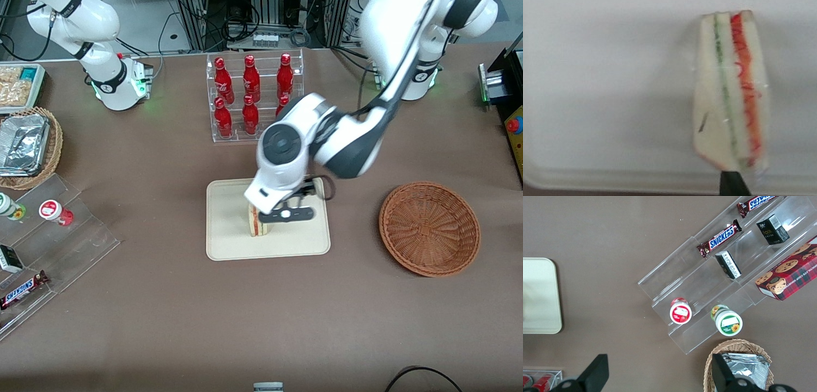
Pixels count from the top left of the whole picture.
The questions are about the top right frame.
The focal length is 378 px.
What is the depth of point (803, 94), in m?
0.380
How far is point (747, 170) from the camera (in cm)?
29.6
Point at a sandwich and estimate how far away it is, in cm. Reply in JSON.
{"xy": [732, 104], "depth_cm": 30.8}
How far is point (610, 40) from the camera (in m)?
0.372
